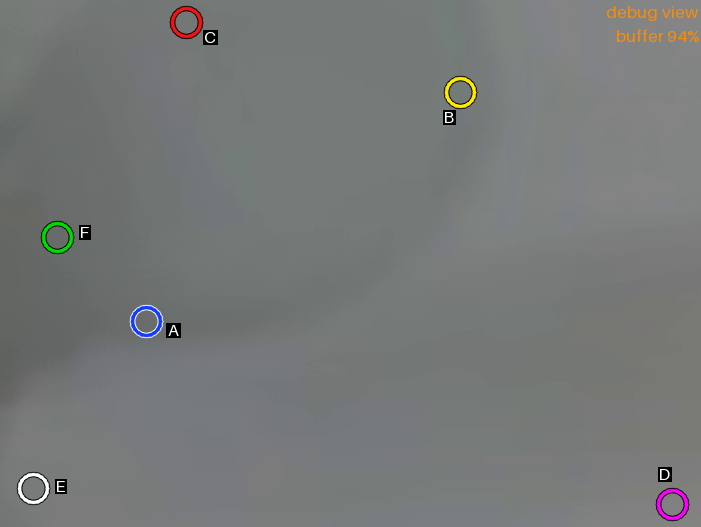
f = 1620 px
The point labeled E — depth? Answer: 16.2in
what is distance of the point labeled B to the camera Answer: 14.3in
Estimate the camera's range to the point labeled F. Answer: 17.1in
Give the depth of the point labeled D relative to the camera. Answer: 12.1in
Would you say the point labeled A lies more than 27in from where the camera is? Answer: no
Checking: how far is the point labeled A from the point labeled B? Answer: 4.0in
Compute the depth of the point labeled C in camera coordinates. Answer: 16.7in
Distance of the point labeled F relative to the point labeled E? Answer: 2.6in
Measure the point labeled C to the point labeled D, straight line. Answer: 7.4in
